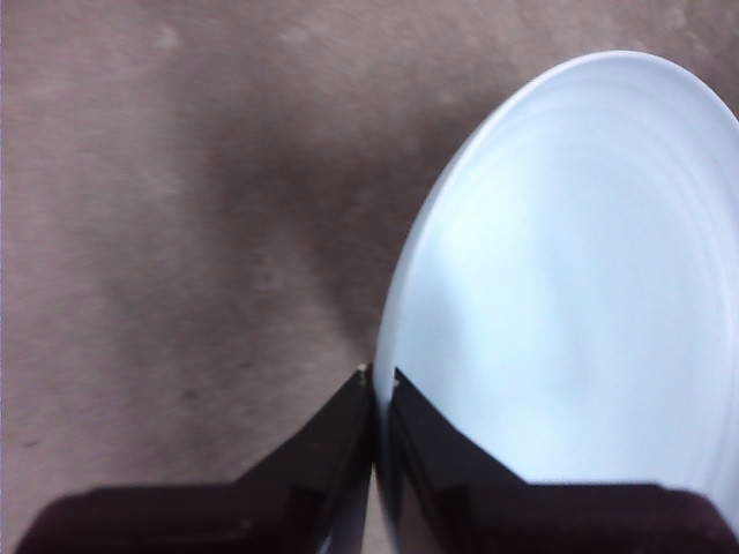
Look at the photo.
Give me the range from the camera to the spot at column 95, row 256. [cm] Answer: Approx. 27.3 cm
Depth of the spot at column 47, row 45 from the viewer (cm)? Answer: Approx. 29.9 cm
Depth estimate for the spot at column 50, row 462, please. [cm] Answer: Approx. 24.9 cm
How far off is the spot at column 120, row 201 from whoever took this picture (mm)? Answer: Approx. 281 mm
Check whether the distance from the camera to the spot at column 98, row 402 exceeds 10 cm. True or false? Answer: True
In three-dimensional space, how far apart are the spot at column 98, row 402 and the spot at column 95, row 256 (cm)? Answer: Approx. 7.4 cm
